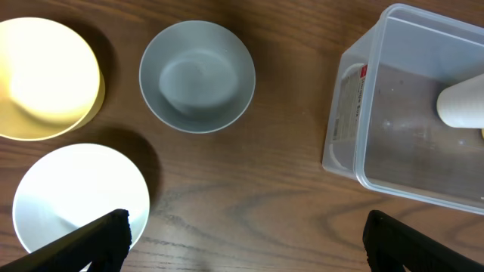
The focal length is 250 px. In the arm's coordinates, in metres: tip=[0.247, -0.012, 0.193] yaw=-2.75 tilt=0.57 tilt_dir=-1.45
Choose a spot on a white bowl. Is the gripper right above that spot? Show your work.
White bowl: at (83, 182)
Spot straight below the gripper: (213, 178)
Error right in the image ≈ -0.145 m
Error up in the image ≈ -0.004 m
Image right, in the arm's axes = (cos(yaw), sin(yaw)) = (cos(-2.75), sin(-2.75)) = (-0.924, -0.382)
Image up, in the arm's axes = (-sin(yaw), cos(yaw)) = (0.382, -0.924)
Move = error right × image right + error up × image up = -0.145 × (-0.924, -0.382) + (-0.004) × (0.382, -0.924) = (0.132, 0.059) m
New position = tip + move = (0.247, -0.012) + (0.132, 0.059) = (0.379, 0.047) m
Length of the move = √(0.132² + 0.059²) = 0.145 m
Lined up (within 0.02 m)? 0.145 ≥ 0.02, so no
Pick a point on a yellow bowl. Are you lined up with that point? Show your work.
Yellow bowl: at (51, 76)
Spot straight below the gripper: (213, 178)
Error right in the image ≈ -0.185 m
Error up in the image ≈ 0.114 m
Image right, in the arm's axes = (cos(yaw), sin(yaw)) = (cos(-2.75), sin(-2.75)) = (-0.924, -0.382)
Image up, in the arm's axes = (-sin(yaw), cos(yaw)) = (0.382, -0.924)
Move = error right × image right + error up × image up = -0.185 × (-0.924, -0.382) + 0.114 × (0.382, -0.924) = (0.214, -0.035) m
New position = tip + move = (0.247, -0.012) + (0.214, -0.035) = (0.461, -0.047) m
Length of the move = √(0.214² + (-0.035)²) = 0.217 m
Lined up (within 0.02 m)? 0.217 ≥ 0.02, so no
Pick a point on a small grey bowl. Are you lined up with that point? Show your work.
Small grey bowl: at (197, 70)
Spot straight below the gripper: (213, 178)
Error right in the image ≈ -0.022 m
Error up in the image ≈ 0.130 m
Image right, in the arm's axes = (cos(yaw), sin(yaw)) = (cos(-2.75), sin(-2.75)) = (-0.924, -0.382)
Image up, in the arm's axes = (-sin(yaw), cos(yaw)) = (0.382, -0.924)
Move = error right × image right + error up × image up = -0.022 × (-0.924, -0.382) + 0.130 × (0.382, -0.924) = (0.070, -0.112) m
New position = tip + move = (0.247, -0.012) + (0.070, -0.112) = (0.317, -0.124) m
Length of the move = √(0.070² + (-0.112)²) = 0.132 m
Lined up (within 0.02 m)? 0.132 ≥ 0.02, so no
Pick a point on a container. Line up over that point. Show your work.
Container: at (412, 158)
Spot straight below the gripper: (213, 178)
Error right in the image ≈ 0.274 m
Error up in the image ≈ 0.026 m
Image right, in the arm's axes = (cos(yaw), sin(yaw)) = (cos(-2.75), sin(-2.75)) = (-0.924, -0.382)
Image up, in the arm's axes = (-sin(yaw), cos(yaw)) = (0.382, -0.924)
Move = error right × image right + error up × image up = 0.274 × (-0.924, -0.382) + 0.026 × (0.382, -0.924) = (-0.243, -0.129) m
New position = tip + move = (0.247, -0.012) + (-0.243, -0.129) = (0.004, -0.141) m
Length of the move = √((-0.243)² + (-0.129)²) = 0.275 m
Lined up before the move (within 0.02 m)? 0.275 ≥ 0.02, so no
